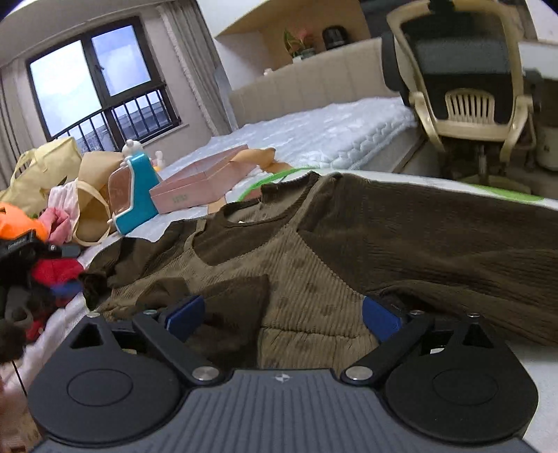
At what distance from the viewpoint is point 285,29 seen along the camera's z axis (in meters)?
1.615

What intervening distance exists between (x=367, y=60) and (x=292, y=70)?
51.5cm

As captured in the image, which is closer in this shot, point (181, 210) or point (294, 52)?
point (181, 210)

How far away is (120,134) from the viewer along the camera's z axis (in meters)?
2.025

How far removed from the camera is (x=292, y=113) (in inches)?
61.25

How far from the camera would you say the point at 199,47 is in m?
2.127

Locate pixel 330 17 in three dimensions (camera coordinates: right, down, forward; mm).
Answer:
(338, -1596, 1360)

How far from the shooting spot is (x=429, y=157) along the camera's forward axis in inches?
38.58

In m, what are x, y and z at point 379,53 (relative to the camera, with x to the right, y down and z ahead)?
(0.467, -0.894, 0.974)

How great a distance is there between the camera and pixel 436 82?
699 mm

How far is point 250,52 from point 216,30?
0.381 m

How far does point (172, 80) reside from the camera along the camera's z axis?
7.155 feet

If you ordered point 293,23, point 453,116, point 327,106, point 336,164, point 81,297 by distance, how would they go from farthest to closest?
1. point 293,23
2. point 327,106
3. point 453,116
4. point 336,164
5. point 81,297

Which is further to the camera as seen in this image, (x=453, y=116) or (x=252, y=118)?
(x=252, y=118)

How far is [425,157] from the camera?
0.947 meters

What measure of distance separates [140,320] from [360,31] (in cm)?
199.7

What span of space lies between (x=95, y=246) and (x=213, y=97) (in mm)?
2336

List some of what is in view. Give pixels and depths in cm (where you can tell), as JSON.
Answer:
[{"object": "beige office chair", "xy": [467, 87], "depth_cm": 61.5}, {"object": "pink flat box", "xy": [206, 181], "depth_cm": 49.4}, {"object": "two-tone sweater", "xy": [286, 265]}, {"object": "green hoop", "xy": [276, 176]}]
